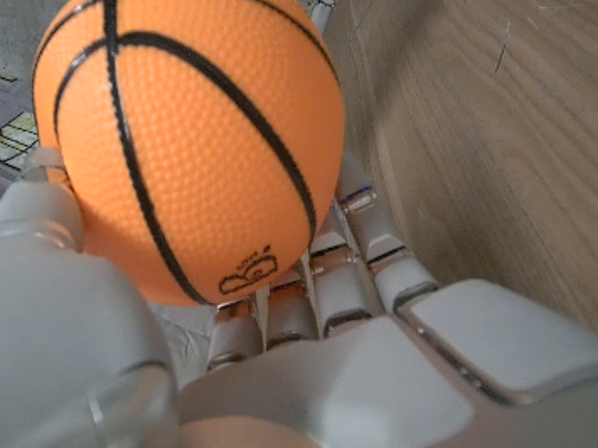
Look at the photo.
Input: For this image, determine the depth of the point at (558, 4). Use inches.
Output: 10.7 inches
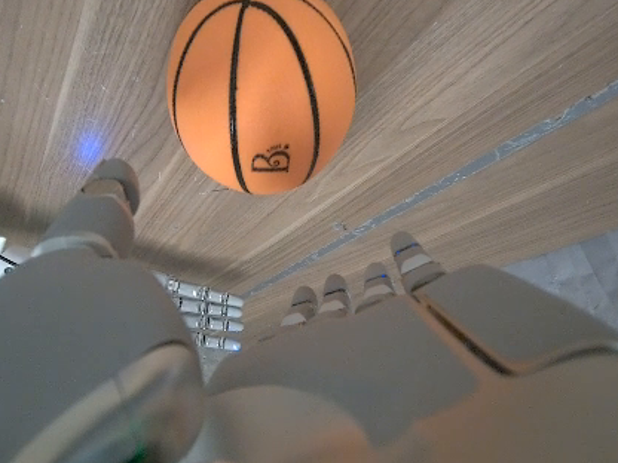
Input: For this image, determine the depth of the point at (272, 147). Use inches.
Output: 6.8 inches
